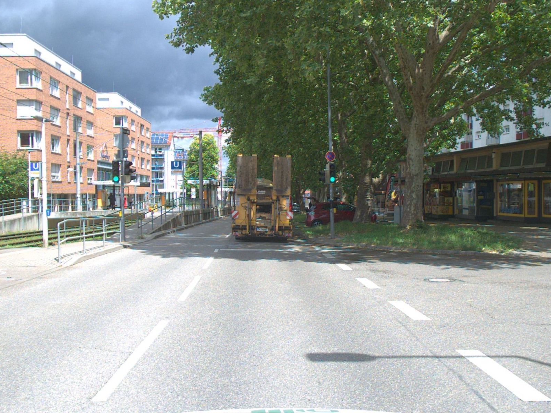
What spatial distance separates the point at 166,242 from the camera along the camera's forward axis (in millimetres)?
22119

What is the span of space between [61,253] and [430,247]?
11.4 m

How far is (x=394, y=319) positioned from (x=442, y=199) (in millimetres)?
29884

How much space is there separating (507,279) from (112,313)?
7771 mm

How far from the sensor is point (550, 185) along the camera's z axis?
26.9m

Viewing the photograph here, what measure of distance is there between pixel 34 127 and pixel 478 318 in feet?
171

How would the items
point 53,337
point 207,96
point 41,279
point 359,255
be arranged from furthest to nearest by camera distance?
point 207,96, point 359,255, point 41,279, point 53,337

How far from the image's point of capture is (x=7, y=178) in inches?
1667

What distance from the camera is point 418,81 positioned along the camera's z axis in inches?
838

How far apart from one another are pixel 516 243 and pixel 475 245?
1.45 m

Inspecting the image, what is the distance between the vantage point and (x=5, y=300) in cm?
876

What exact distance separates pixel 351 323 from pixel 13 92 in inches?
2084

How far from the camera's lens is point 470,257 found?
16.1 m

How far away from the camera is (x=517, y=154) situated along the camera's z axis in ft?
97.2

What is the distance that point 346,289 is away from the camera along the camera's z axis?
33.3ft

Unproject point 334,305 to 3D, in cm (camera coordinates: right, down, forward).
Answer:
(90, 144, 848)

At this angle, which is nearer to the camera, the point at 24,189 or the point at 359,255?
the point at 359,255

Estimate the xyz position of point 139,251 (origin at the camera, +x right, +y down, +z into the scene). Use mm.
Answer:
(-4391, 1385, 17863)

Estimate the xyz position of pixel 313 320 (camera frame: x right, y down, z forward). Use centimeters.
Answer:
(51, 146, 745)

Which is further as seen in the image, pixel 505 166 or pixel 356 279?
pixel 505 166

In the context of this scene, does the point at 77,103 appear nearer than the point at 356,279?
No

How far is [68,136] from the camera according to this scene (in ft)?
197

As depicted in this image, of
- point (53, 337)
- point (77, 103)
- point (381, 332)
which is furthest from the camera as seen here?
point (77, 103)
